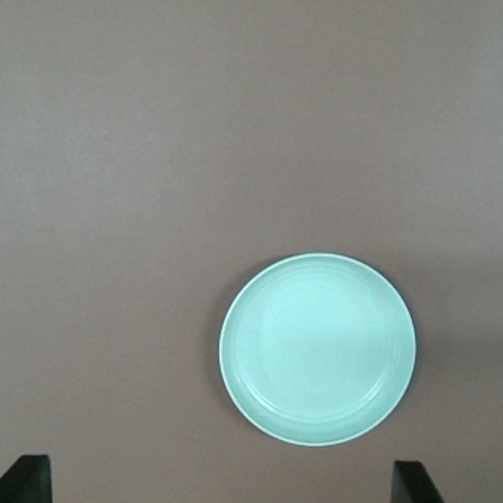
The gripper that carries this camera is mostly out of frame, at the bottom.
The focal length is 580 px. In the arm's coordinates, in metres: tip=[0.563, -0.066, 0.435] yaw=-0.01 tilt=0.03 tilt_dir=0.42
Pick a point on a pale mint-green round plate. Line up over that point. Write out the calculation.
Pale mint-green round plate: pixel (317, 345)
Going straight down, the gripper lands at: (240, 301)
Error right in the image ~ 0.080 m
Error up in the image ~ -0.050 m
Image right, in the arm's axes = (cos(yaw), sin(yaw)) = (cos(-0.01), sin(-0.01)) = (1.000, -0.010)
Image up, in the arm's axes = (-sin(yaw), cos(yaw)) = (0.010, 1.000)
Move = error right * image right + error up * image up = 0.080 * (1.000, -0.010) + (-0.050) * (0.010, 1.000) = (0.080, -0.051) m
Goal = tip + move = (0.563, -0.066) + (0.080, -0.051) = (0.643, -0.117) m
Distance to move = sqrt(0.080**2 + (-0.051)**2) = 0.095 m
Already lined up (within 0.02 m)? 0.095 >= 0.02, so no
